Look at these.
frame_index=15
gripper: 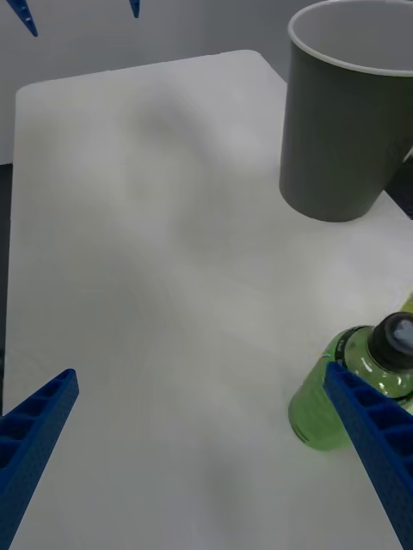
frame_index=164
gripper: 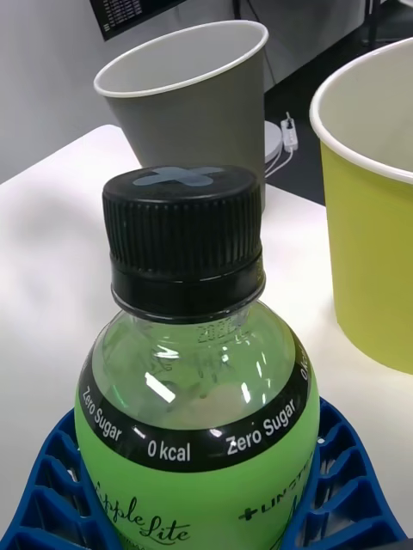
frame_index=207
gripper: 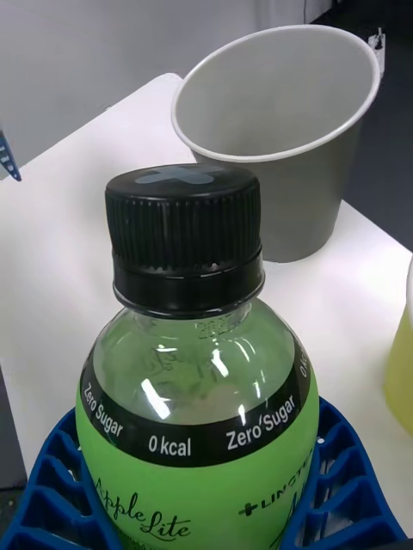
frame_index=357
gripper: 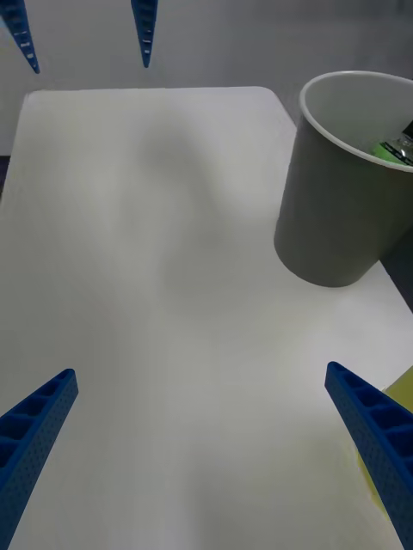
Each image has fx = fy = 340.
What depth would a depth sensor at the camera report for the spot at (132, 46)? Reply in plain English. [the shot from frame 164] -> Its depth is about 168.7 centimeters.
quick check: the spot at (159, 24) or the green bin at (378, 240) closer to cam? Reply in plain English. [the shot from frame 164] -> The green bin at (378, 240) is nearer the lens.
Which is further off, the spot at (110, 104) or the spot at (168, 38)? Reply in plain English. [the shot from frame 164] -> The spot at (168, 38) is the more distant one.
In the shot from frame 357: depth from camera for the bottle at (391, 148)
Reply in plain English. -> That's 43.5 centimeters.
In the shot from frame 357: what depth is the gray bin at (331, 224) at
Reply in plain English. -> 40.6 centimeters.
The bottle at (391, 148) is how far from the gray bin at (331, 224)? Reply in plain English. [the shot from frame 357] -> approx 14.2 centimeters
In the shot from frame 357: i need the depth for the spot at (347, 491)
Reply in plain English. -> It's about 35.2 centimeters away.
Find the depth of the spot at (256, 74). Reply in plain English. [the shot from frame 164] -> About 35.9 centimeters from the camera.
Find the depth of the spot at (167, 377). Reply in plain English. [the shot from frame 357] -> I'd say 40.9 centimeters.
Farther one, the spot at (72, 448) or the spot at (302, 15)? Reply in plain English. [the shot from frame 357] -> The spot at (302, 15) is the farther one.
